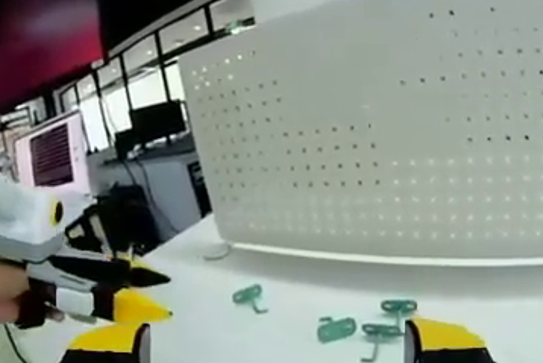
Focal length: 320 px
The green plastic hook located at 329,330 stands 0.022 m high.
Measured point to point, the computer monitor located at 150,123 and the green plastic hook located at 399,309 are 2.925 m apart.
